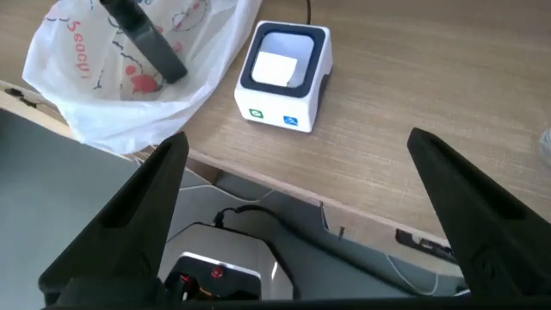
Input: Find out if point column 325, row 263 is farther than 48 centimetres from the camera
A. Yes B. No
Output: A. Yes
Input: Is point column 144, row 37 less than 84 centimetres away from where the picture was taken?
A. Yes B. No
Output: A. Yes
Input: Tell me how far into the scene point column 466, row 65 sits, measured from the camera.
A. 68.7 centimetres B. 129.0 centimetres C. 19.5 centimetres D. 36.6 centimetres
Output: D. 36.6 centimetres
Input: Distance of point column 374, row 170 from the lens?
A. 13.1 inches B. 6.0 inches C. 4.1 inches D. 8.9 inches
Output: A. 13.1 inches
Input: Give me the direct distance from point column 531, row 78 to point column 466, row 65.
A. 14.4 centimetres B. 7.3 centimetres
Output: B. 7.3 centimetres
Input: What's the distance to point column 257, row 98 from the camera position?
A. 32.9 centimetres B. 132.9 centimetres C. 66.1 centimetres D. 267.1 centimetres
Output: A. 32.9 centimetres
